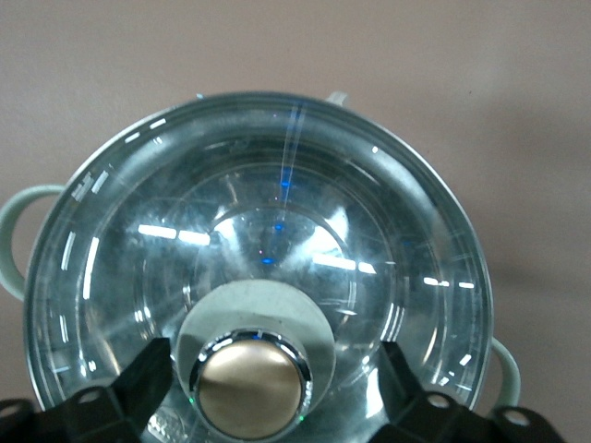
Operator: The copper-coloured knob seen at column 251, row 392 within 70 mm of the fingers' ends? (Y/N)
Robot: Y
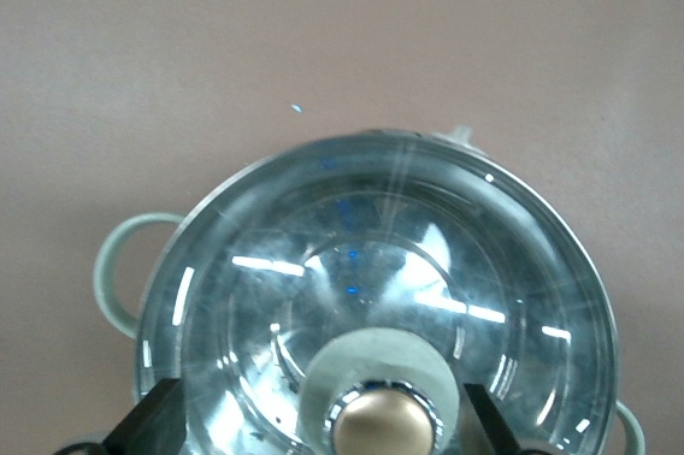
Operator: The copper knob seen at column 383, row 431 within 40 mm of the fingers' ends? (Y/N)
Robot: Y
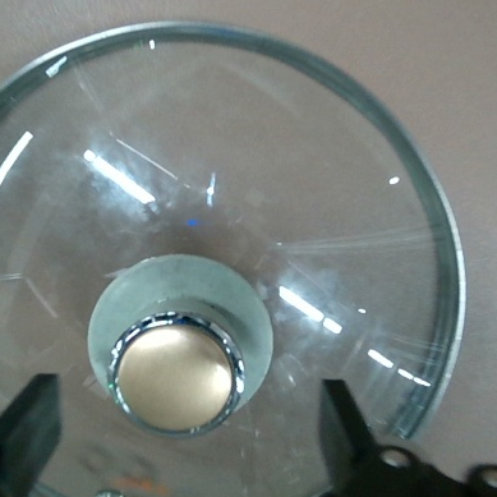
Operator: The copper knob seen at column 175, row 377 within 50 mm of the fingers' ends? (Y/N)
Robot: Y
